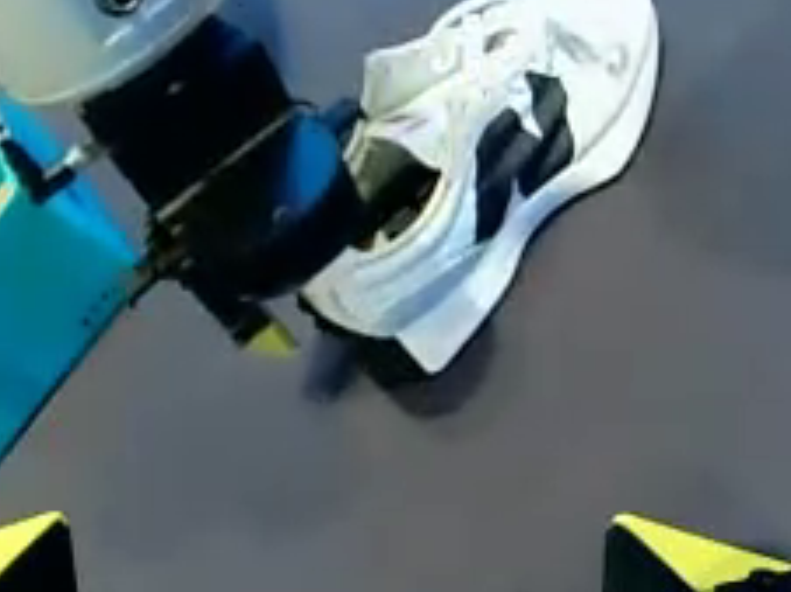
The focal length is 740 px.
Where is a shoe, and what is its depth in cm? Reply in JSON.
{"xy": [509, 110], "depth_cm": 37.2}
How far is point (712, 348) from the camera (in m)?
0.33
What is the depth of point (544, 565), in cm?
32.5
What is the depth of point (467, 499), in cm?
36.4
